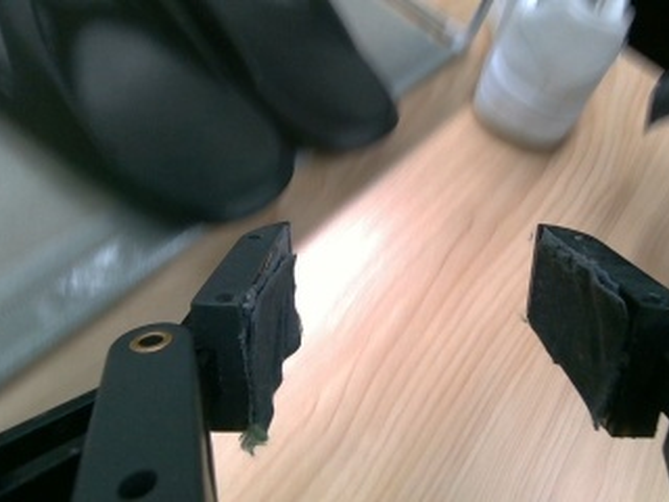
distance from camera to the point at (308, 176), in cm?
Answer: 29.0 cm
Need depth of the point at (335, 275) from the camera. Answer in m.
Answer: 0.259 m
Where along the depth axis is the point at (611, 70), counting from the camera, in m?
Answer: 0.440 m
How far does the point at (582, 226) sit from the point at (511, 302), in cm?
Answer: 9.9 cm
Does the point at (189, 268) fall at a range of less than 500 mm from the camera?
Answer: Yes
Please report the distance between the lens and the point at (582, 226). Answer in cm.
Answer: 31.9 cm
